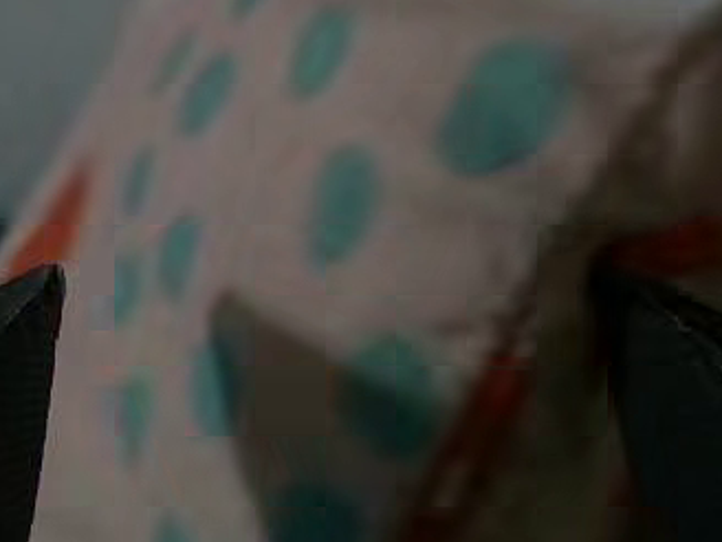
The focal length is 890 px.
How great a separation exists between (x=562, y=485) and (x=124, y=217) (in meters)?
0.087

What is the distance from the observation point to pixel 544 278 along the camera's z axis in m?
0.101

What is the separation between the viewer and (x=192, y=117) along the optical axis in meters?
0.146

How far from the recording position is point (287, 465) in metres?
0.117

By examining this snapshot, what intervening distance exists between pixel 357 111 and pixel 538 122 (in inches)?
0.99

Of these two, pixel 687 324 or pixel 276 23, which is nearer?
pixel 687 324

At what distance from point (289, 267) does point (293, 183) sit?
1.1 cm

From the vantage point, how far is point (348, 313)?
0.110 meters

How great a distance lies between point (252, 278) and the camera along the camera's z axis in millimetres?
125

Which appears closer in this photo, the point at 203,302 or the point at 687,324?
the point at 687,324

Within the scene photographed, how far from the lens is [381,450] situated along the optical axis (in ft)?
0.354

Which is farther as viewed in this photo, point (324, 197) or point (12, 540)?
point (324, 197)

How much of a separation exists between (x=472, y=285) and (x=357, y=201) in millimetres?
18

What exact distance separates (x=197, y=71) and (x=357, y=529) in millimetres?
78

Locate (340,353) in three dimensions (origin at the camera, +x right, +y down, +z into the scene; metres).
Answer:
(-0.003, 0.010, 0.111)

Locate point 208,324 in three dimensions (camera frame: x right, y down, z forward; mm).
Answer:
(-22, 8, 132)

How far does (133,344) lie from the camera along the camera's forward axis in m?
0.148

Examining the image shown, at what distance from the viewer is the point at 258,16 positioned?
0.451ft

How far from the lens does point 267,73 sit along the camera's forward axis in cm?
13.2

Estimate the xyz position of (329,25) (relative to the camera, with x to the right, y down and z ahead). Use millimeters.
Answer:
(-4, -34, 122)

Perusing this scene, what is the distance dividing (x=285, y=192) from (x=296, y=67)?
19mm
